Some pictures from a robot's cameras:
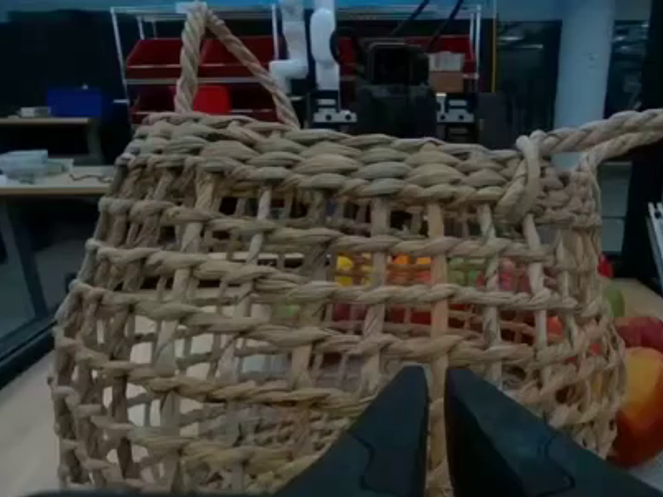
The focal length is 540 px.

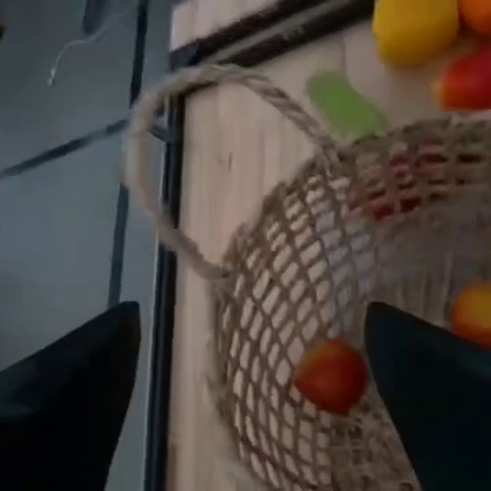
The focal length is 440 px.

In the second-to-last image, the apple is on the right.
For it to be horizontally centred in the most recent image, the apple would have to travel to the left.
